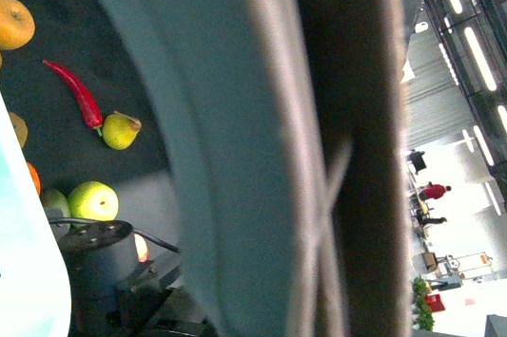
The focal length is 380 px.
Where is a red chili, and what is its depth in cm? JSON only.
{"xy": [78, 94], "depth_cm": 71.1}
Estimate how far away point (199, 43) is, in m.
0.057
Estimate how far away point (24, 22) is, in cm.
59.4
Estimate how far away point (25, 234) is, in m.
0.203
